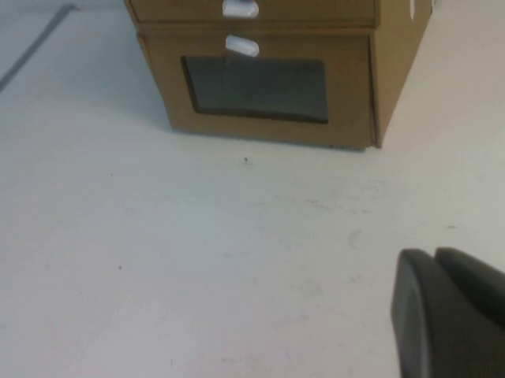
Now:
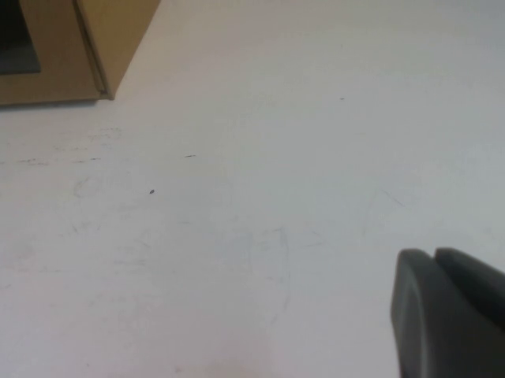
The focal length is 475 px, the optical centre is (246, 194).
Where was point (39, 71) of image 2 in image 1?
[326, 122]
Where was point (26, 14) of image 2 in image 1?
[329, 87]
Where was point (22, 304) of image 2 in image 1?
[317, 334]
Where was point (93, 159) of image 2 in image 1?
[364, 211]
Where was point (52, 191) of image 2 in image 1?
[332, 237]
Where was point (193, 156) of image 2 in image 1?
[453, 227]
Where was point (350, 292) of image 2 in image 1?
out of view
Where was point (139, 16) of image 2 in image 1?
[410, 58]
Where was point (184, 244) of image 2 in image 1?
hidden
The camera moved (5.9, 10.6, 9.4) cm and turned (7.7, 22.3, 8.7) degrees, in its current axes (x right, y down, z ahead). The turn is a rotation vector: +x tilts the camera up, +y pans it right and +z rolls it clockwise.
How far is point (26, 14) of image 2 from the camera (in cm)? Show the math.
In image 1: (329, 87)
Lens distortion: small
Corrected for the turn = (329, 87) rotated by (-7.7, -22.3, -8.7) degrees = (130, 155)
Shift in y = 155 − 14 = 141 px
Pixels from centre = 155 − 194 = -39 px
Depth = (focal length × move down − pixels from centre × move ahead) ÷ shift = (475 × 10.6 − (-39) × 9.4) ÷ 141 = (5035 − (-366.6)) ÷ 141 = 5401.6 ÷ 141 = 38.3 cm
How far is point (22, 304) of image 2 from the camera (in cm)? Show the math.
In image 1: (317, 334)
Lens distortion: small
Corrected for the turn = (317, 334) rotated by (-7.7, -22.3, -8.7) degrees = (156, 410)
Shift in x = 156 − 22 = 134 px
Pixels from centre = 156 − 246 = -90 px
Depth = (focal length × move right − pixels from centre × move ahead) ÷ shift = (475 × 5.9 − (-90) × 9.4) ÷ 134 = (2802.5 − (-846)) ÷ 134 = 3648.5 ÷ 134 = 27.2 cm
